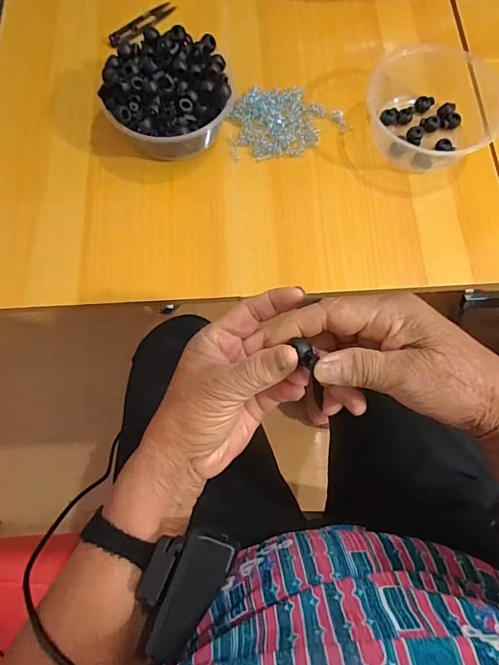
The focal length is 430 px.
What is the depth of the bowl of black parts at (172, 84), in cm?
47.3
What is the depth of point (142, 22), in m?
0.554
